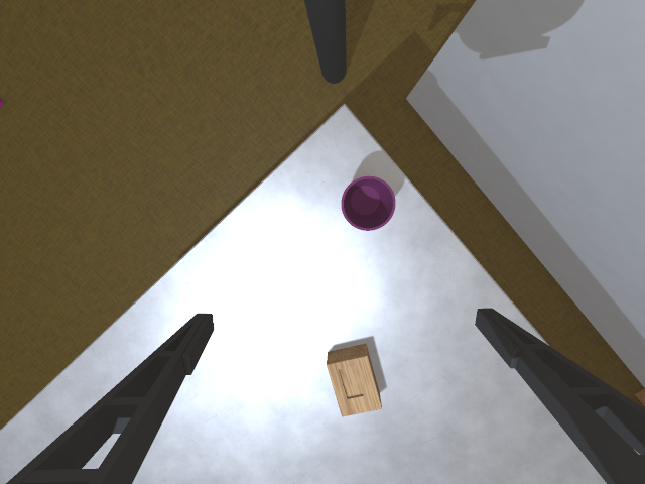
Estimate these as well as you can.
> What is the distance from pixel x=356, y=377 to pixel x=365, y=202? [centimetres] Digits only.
22.0
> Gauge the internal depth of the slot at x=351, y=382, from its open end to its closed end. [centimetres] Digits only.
0.4
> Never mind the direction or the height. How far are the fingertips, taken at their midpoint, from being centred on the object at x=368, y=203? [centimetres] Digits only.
3.6
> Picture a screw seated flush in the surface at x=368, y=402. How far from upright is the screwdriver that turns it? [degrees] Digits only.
0
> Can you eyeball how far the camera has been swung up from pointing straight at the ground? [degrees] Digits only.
11
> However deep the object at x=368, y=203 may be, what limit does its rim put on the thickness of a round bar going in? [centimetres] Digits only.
5.0
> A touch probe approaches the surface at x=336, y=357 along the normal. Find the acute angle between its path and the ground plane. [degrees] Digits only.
1
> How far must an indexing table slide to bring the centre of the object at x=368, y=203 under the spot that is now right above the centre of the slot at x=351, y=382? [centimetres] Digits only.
22.6
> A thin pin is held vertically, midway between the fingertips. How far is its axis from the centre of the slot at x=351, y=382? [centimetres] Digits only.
19.7
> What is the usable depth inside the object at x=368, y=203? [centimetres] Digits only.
6.3
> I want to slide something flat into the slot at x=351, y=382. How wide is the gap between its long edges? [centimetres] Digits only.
2.1
